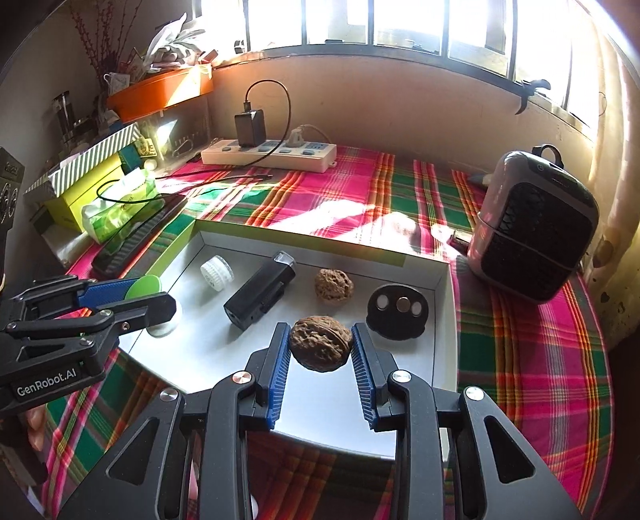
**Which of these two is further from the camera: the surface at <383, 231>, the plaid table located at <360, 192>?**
I'd go with the plaid table located at <360, 192>.

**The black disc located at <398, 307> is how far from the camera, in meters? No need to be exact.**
Looks like 0.16 meters.

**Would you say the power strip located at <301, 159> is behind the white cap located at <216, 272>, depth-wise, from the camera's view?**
Yes.

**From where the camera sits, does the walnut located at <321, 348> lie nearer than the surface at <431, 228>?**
Yes.

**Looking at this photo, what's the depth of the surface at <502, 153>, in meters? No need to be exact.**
0.34 meters or so.

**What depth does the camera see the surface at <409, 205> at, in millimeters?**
Around 299 millimeters.

